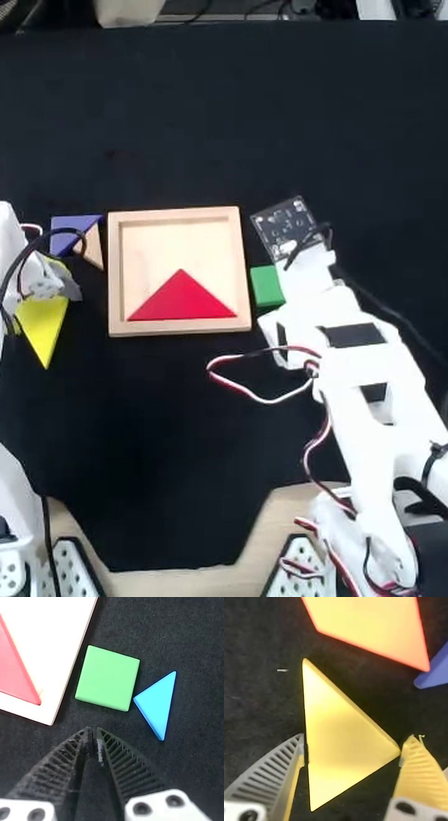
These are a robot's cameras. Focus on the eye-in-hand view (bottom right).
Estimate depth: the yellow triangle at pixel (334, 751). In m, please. 0.110 metres
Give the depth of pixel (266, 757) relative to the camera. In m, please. 0.098 metres
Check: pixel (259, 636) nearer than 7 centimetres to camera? No
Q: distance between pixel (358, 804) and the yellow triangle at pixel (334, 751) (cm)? 5.4 centimetres
